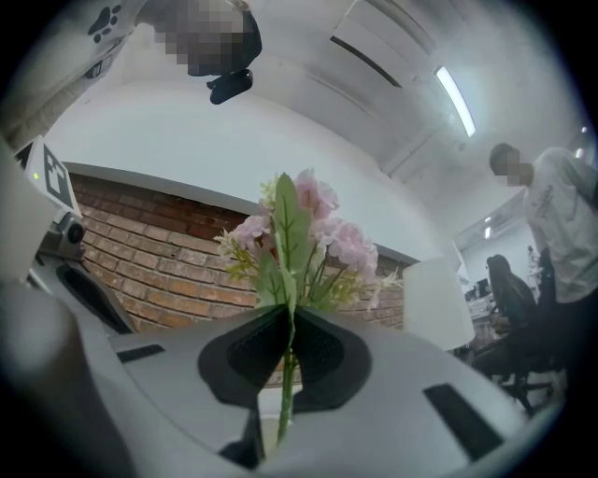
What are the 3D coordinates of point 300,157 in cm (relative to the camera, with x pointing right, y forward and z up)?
(5.3, 84.8, 53.2)

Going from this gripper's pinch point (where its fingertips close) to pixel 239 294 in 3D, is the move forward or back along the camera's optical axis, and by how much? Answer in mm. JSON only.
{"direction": "forward", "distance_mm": 379}

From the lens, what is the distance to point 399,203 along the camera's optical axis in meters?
1.37

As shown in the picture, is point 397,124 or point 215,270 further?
point 397,124

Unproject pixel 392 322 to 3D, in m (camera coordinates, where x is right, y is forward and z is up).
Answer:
(0.666, 0.735, -0.559)

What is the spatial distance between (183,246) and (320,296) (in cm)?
56.9

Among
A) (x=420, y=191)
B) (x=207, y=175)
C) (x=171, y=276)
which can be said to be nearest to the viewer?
(x=171, y=276)

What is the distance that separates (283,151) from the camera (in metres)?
0.80

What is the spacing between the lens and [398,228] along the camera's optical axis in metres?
1.04

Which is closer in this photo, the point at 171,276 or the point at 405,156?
the point at 171,276

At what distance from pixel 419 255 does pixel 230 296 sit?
150.0cm

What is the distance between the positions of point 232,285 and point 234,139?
30.11 inches

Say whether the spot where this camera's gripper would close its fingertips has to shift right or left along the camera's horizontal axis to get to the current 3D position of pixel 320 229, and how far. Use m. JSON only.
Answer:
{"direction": "right", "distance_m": 0.030}

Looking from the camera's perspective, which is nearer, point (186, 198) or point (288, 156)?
point (186, 198)

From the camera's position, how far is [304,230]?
0.11m

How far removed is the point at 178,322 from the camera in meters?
0.35

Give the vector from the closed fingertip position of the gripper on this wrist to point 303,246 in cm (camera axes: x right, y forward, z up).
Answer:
(1.5, 0.3, 4.7)

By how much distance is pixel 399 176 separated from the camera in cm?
200.8

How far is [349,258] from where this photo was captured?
114 millimetres

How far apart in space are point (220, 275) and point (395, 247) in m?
1.07

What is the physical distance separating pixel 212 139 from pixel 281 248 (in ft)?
2.75

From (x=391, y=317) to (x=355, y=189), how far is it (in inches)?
37.29

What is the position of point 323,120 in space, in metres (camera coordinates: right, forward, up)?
(0.408, 1.493, 1.525)

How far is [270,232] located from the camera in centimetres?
12.5

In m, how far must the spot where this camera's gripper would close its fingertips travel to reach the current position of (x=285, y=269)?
0.03

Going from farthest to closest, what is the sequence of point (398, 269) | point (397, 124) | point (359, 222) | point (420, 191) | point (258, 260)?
point (420, 191), point (397, 124), point (398, 269), point (359, 222), point (258, 260)

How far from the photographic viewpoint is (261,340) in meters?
0.07
